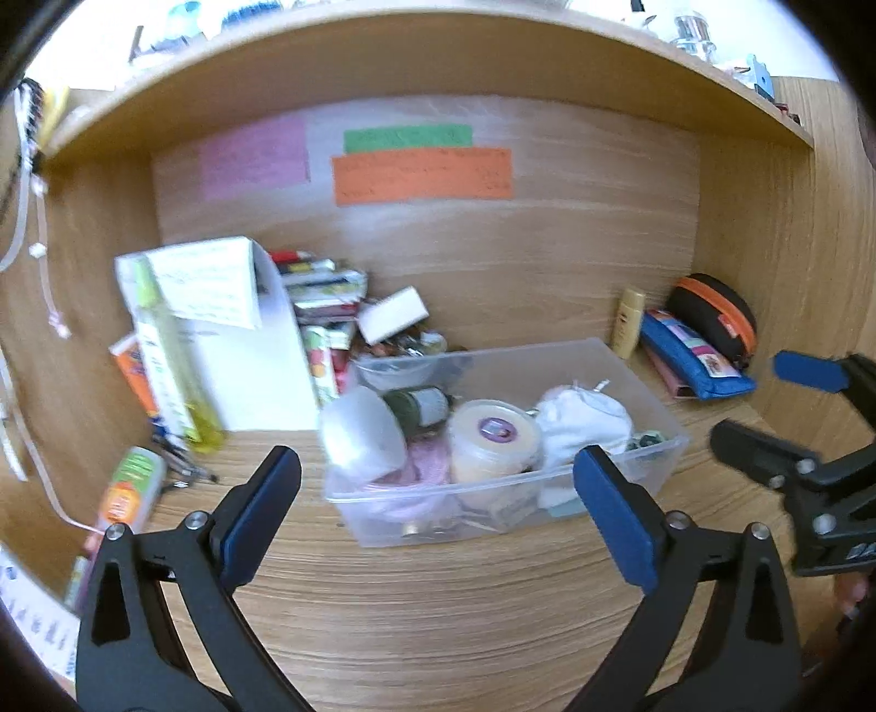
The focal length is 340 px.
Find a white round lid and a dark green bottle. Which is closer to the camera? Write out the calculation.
White round lid: pixel (362, 438), depth ≈ 20.4 cm
Dark green bottle: pixel (419, 406), depth ≈ 25.1 cm
Depths: 20.4 < 25.1
Closer: white round lid
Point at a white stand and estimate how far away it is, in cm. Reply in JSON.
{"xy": [241, 351], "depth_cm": 29.2}
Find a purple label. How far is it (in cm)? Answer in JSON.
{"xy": [497, 428], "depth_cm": 23.6}
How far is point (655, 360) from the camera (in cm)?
40.4
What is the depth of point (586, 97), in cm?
27.5
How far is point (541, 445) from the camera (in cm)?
22.9
